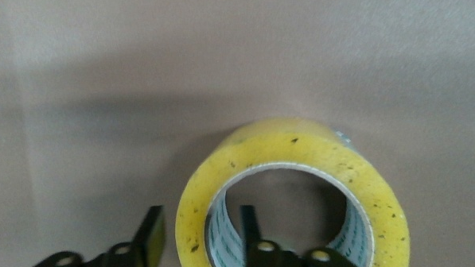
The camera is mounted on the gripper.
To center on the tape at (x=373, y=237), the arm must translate right.
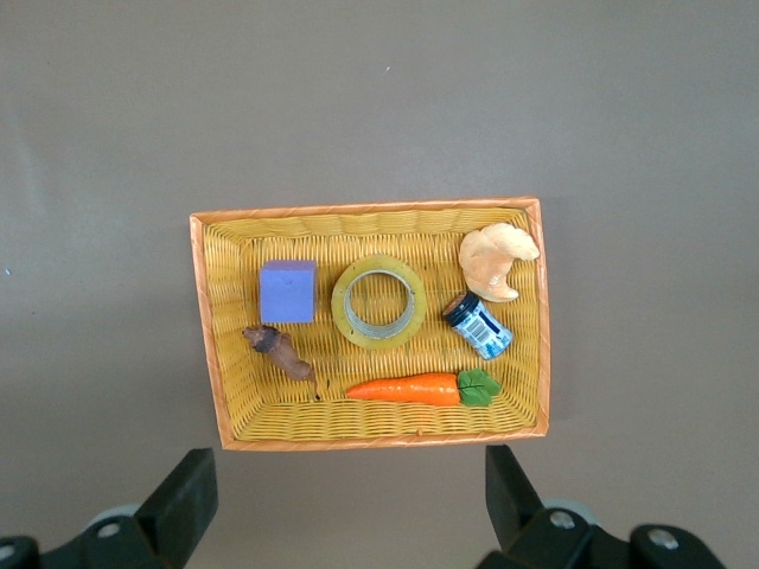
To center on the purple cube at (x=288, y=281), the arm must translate left.
